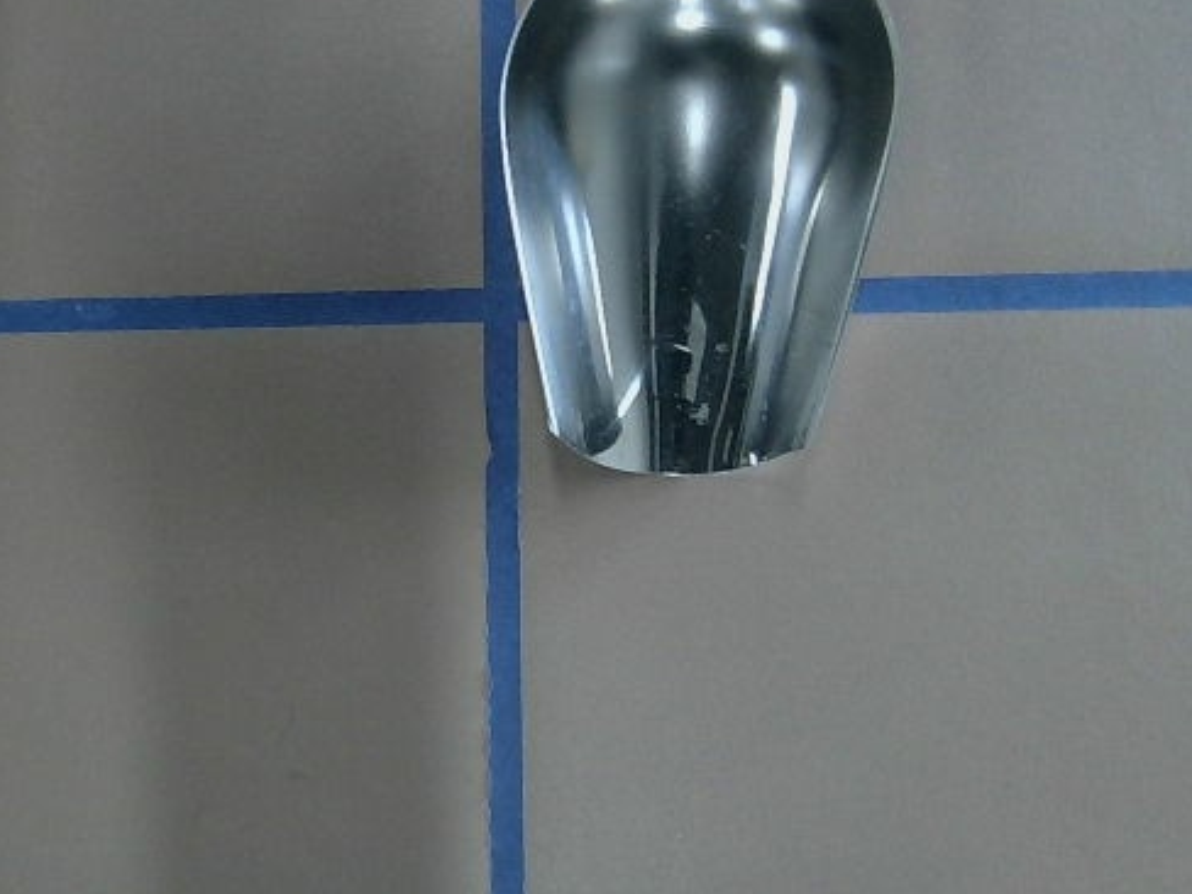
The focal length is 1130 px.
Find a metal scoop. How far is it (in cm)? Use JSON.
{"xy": [699, 67], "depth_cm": 28.9}
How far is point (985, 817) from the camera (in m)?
0.320
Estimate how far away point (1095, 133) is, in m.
0.311
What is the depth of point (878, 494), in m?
0.320
